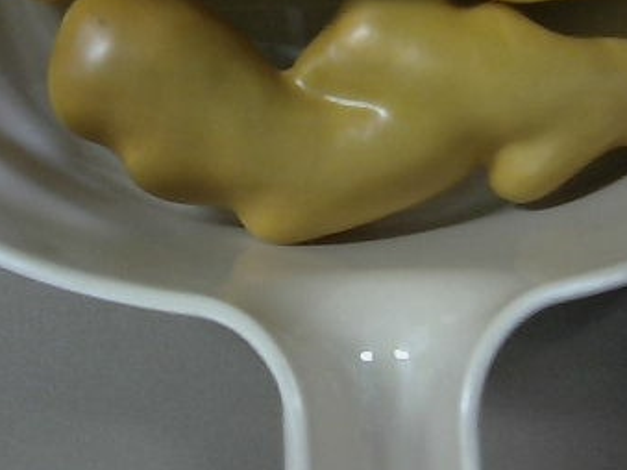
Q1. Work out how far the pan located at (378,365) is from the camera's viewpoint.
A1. The camera sees the pan located at (378,365) at a depth of 15.6 centimeters.

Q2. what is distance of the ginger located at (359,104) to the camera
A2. The range from the camera to the ginger located at (359,104) is 16.7 centimeters.

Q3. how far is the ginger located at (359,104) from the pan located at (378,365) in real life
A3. The Euclidean distance from the pan located at (378,365) to the ginger located at (359,104) measures 5.0 centimeters.

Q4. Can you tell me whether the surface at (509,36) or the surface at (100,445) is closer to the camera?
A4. Depth-wise, of the surface at (509,36) and the surface at (100,445), the nearer is the surface at (509,36).

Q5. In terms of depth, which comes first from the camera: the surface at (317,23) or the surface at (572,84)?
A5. Between the surface at (317,23) and the surface at (572,84), the one more in the foreground is the surface at (572,84).

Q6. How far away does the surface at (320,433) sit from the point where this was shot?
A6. In this image, the depth of the surface at (320,433) is roughly 14.4 centimeters.

